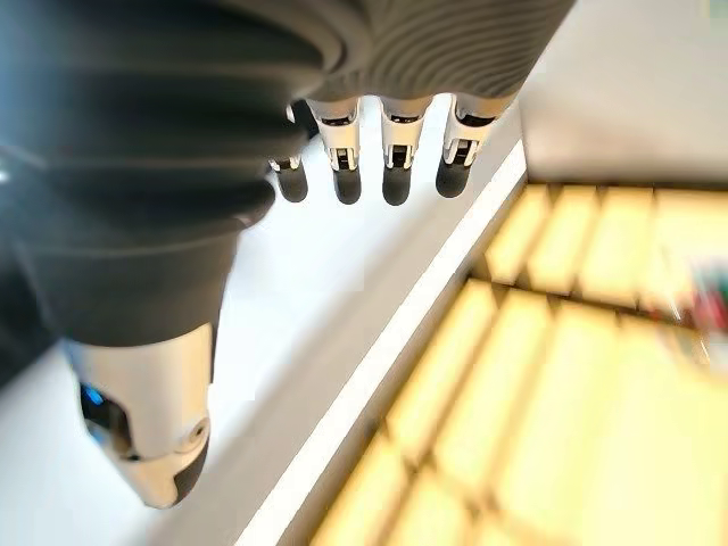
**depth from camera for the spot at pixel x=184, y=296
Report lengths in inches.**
2.4in.

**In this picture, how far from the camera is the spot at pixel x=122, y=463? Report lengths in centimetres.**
7.0cm.

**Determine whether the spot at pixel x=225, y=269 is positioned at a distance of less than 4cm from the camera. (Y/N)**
N.

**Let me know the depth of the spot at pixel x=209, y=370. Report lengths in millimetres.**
73mm.

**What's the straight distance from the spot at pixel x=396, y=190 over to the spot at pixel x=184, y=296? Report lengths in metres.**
0.151m.

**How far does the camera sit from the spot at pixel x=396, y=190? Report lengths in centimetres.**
19.2cm.

